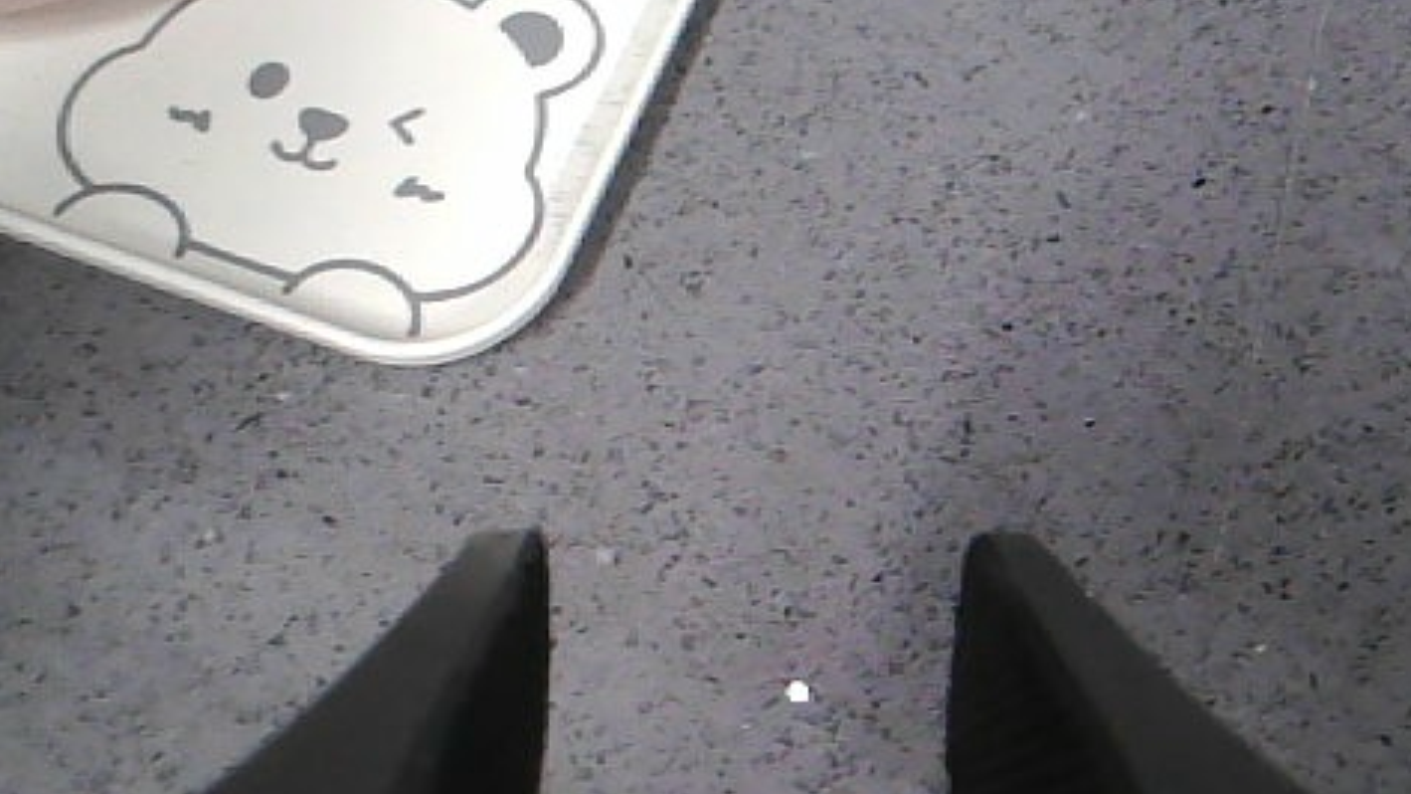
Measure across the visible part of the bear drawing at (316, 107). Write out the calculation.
Real span ≈ 10.4 cm
Endpoints: (125, 48), (535, 175)
Apparent span = √((535 − 125)² + (175 − 48)²) = 429 px
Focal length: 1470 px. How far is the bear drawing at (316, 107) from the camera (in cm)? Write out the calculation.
Distance = focal length × real span / apparent span = 1470 × 10.4 / 429 = 35.6 cm
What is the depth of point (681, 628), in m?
0.290
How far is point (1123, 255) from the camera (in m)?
0.339
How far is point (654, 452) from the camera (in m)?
0.308
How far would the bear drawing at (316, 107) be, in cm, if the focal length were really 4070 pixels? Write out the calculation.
Distance = focal length × real span / apparent span = 4070 × 10.4 / 429 = 98.7 cm
